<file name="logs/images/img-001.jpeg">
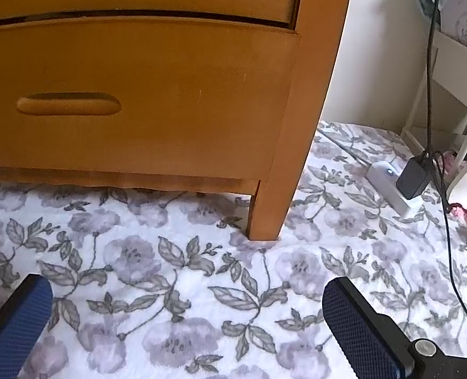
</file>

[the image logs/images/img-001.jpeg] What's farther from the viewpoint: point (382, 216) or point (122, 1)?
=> point (382, 216)
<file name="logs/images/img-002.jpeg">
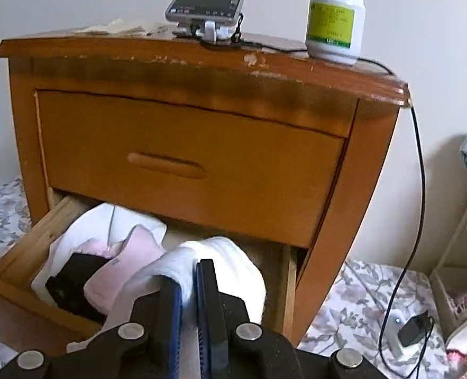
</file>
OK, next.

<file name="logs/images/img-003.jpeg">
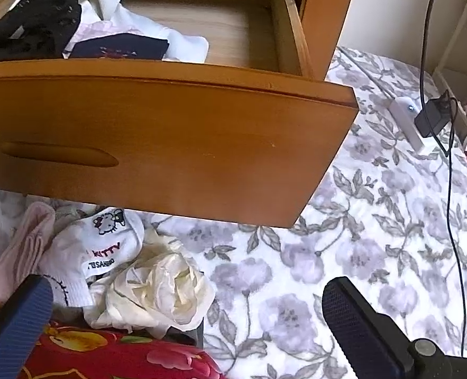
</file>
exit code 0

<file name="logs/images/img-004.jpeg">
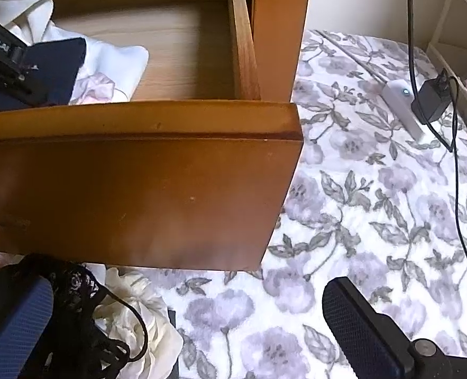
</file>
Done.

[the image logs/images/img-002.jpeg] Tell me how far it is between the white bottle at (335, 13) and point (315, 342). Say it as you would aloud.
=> fifty-six centimetres
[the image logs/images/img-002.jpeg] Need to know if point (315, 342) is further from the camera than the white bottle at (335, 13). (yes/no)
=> yes
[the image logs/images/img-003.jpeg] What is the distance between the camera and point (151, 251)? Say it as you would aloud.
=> thirty-four centimetres
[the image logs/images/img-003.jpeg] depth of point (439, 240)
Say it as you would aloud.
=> forty-three centimetres
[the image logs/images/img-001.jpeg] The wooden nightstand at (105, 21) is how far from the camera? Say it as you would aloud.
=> twenty-three centimetres
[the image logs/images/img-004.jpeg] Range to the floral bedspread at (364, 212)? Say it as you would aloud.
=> thirty-nine centimetres
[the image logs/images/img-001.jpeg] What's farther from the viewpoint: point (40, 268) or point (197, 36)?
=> point (40, 268)
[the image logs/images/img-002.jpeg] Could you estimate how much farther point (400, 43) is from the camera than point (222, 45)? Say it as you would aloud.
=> twenty-nine centimetres
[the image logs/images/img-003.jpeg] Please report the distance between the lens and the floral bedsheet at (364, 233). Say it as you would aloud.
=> forty-two centimetres
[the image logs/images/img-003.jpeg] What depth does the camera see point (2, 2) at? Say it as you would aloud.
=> twenty-eight centimetres
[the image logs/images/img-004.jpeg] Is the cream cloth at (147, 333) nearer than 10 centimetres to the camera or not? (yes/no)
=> no
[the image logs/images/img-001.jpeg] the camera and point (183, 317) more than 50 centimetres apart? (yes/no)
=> no
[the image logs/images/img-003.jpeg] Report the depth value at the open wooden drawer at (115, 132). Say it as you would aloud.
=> nineteen centimetres
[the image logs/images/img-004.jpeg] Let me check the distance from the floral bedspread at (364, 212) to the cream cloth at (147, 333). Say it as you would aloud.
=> twenty-nine centimetres
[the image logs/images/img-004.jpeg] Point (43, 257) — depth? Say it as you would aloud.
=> twenty-one centimetres
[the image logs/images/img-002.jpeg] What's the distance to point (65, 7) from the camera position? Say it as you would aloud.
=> sixty-three centimetres
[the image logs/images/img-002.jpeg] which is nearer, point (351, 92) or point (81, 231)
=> point (351, 92)
